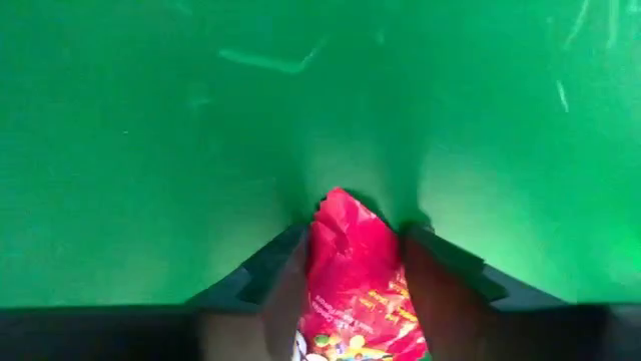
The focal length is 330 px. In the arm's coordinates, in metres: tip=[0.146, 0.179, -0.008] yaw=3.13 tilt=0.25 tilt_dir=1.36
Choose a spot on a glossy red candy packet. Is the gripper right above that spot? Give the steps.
Glossy red candy packet: pixel (359, 322)
Going straight down, the gripper lands at: (358, 235)
Gap right in the picture ≈ 0.001 m
Gap up in the picture ≈ -0.013 m
Picture right, in the arm's axes = (cos(yaw), sin(yaw)) = (cos(3.13), sin(3.13)) = (-1.000, 0.012)
Picture up, in the arm's axes = (-sin(yaw), cos(yaw)) = (-0.012, -1.000)
Move = gap right * picture right + gap up * picture up = 0.001 * (-1.000, 0.012) + (-0.013) * (-0.012, -1.000) = (-0.001, 0.013) m
New position = tip + move = (0.146, 0.179) + (-0.001, 0.013) = (0.145, 0.192) m
Length of the move = sqrt((-0.001)^2 + 0.013^2) = 0.013 m
Lined up (within 0.02 m)? 0.013 < 0.02, so yes
